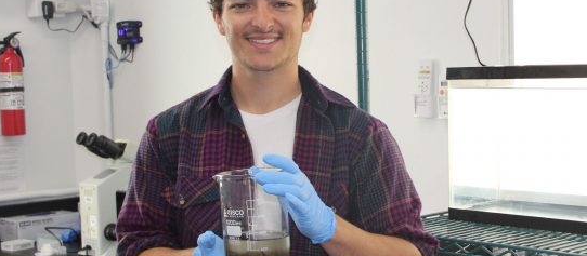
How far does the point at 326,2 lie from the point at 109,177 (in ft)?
3.43

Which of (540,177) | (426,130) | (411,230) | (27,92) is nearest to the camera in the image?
(411,230)

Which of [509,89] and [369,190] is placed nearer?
[369,190]

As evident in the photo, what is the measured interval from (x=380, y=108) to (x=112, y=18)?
1.66m

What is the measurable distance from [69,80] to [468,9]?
2202 mm

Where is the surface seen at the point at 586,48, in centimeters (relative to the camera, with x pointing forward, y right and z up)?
(216, 74, 20)

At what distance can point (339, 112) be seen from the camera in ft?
5.58

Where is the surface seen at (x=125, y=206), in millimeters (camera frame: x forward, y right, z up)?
(1689, -325, -153)

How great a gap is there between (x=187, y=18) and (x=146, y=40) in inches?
12.8

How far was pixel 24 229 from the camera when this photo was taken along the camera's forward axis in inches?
139

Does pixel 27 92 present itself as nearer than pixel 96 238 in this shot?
No

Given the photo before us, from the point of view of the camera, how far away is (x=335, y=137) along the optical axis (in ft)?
5.47

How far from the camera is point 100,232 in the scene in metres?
3.15

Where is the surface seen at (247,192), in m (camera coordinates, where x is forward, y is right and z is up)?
(1.44, -0.08, -0.11)

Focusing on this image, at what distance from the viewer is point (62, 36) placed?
3.94 meters

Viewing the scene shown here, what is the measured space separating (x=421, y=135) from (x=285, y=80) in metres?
0.98

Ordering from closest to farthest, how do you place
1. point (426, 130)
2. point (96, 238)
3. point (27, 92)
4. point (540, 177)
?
point (540, 177) → point (426, 130) → point (96, 238) → point (27, 92)

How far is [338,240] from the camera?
1.46m

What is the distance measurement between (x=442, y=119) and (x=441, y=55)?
0.61 feet

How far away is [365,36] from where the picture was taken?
2.10m

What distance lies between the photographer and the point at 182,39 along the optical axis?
3539 mm

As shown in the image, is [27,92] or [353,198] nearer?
[353,198]

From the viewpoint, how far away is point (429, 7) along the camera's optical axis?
99.1 inches
